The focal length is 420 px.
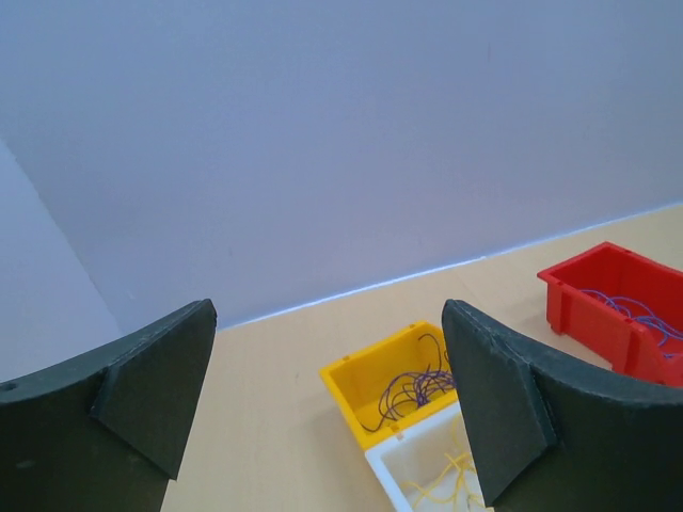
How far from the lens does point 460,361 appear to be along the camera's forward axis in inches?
5.21

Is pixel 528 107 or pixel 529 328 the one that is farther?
pixel 528 107

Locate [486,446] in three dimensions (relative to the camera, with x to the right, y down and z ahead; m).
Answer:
(0.037, 0.049, 0.109)

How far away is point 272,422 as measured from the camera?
0.496 metres

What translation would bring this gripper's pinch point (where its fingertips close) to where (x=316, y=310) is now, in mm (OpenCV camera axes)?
(-39, 62, 517)

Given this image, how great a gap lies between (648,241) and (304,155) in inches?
21.19

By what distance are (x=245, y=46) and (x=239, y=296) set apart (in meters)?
0.374

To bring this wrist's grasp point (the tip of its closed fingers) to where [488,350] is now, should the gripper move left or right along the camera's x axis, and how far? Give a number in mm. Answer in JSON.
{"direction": "right", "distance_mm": 42}

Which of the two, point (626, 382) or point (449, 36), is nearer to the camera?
point (626, 382)

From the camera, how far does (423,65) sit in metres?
0.568

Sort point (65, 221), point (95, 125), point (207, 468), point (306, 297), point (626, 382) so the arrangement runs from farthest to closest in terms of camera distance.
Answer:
point (306, 297), point (65, 221), point (95, 125), point (207, 468), point (626, 382)

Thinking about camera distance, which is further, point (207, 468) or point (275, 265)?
point (275, 265)

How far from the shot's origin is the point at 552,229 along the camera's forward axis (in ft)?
2.412

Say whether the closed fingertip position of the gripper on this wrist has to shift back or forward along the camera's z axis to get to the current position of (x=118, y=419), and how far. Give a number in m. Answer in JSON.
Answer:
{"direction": "back", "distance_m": 0.061}

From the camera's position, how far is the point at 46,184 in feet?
1.835

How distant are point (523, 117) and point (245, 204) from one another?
0.438 meters

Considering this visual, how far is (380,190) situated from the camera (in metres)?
0.646

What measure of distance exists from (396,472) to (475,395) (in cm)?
29.1

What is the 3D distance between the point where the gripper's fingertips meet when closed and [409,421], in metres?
0.260

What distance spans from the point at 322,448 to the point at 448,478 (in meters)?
0.137

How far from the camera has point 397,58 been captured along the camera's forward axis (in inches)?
21.95

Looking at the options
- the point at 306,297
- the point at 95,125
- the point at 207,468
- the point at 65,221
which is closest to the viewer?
the point at 207,468

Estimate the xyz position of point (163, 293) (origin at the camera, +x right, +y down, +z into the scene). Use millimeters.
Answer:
(-291, 51, 669)

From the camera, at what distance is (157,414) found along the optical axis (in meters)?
0.106

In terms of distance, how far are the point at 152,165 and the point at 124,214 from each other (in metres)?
0.087

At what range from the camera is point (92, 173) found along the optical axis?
56.3 cm

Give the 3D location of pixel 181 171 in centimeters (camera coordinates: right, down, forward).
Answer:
(-22.7, -12.7, 58.2)
